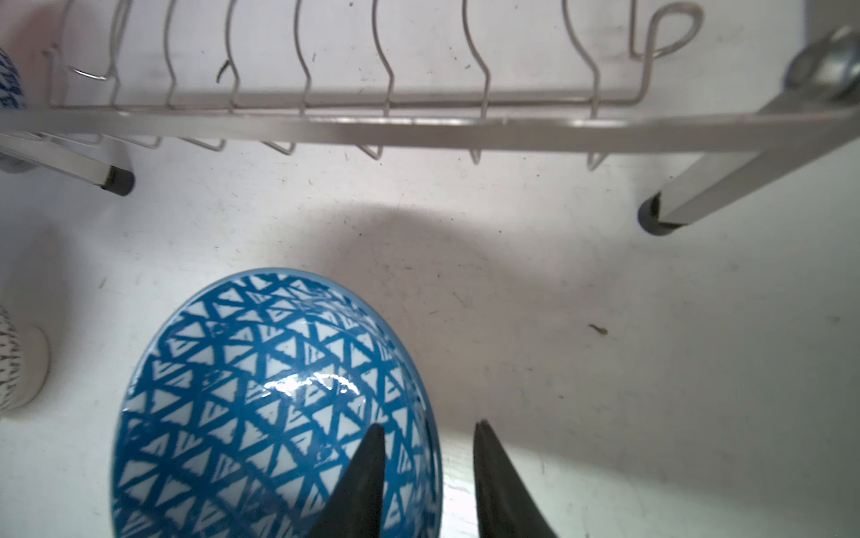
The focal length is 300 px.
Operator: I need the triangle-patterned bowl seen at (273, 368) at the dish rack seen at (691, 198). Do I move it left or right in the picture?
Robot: right
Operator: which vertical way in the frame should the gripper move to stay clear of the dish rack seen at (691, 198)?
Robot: down
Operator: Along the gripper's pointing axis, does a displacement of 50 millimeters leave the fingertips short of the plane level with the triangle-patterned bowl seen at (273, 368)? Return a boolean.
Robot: false
